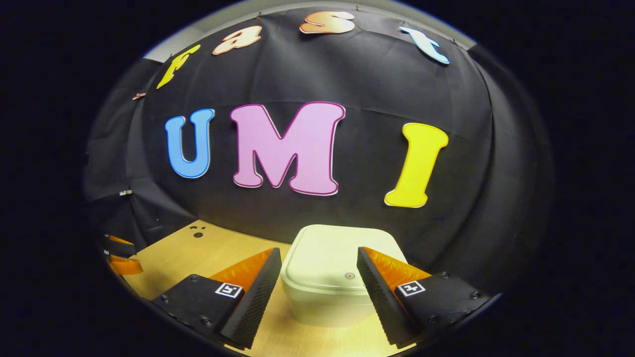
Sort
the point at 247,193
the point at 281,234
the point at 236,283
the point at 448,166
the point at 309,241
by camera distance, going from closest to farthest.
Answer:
the point at 236,283, the point at 309,241, the point at 448,166, the point at 247,193, the point at 281,234

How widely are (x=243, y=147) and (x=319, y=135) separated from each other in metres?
0.235

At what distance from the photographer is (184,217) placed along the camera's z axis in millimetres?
655

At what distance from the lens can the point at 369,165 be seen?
423mm

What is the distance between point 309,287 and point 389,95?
51.3 cm

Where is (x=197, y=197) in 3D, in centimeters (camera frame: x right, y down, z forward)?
(-53.9, 6.5, 56.6)

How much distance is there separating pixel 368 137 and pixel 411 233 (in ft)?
1.395

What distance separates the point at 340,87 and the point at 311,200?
0.391 meters

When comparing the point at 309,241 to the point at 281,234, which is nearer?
the point at 309,241

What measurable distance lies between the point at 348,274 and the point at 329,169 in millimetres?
318

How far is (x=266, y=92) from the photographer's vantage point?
1.245 ft

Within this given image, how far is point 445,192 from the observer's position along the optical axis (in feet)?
1.357

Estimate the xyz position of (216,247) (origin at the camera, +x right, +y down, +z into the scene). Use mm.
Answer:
(-436, 309, 536)

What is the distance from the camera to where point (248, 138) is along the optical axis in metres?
0.429

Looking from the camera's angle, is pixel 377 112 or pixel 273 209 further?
pixel 273 209

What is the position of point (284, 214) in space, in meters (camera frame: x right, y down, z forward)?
(-0.113, 0.119, 0.541)

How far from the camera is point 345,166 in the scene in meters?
0.434

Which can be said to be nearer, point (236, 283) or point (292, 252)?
point (236, 283)

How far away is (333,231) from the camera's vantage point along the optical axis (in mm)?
320

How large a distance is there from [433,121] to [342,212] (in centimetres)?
44.3

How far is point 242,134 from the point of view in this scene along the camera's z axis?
1.396ft

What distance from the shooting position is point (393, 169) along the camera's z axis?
41.6 cm

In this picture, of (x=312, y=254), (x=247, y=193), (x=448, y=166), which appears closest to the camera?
(x=312, y=254)
